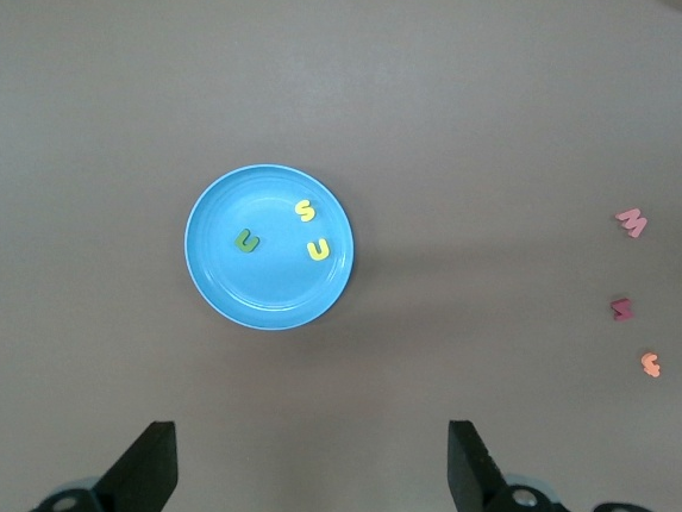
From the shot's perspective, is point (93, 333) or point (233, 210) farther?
point (93, 333)

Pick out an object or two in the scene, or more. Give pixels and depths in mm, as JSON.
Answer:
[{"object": "blue plate", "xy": [214, 268], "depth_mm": 558}]

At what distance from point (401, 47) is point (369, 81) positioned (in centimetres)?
5.1

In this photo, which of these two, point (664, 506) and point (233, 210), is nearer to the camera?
point (233, 210)

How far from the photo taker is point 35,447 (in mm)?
628

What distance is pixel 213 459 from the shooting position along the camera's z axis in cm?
62.7

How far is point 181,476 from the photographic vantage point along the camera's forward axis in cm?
63.3

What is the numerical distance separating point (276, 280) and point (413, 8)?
1.134ft

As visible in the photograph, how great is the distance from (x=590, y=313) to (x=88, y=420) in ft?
2.206

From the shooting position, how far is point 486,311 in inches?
22.67

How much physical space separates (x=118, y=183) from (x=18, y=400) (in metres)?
0.331

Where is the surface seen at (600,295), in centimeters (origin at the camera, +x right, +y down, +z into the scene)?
(32.3, 5.0, 56.9)

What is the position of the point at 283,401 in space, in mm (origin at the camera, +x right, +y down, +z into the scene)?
(-75, 192, 607)

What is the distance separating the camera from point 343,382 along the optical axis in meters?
0.599

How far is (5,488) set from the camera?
642mm

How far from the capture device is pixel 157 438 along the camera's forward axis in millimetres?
136

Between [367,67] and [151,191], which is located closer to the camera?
[367,67]

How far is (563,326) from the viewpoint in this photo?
579 millimetres
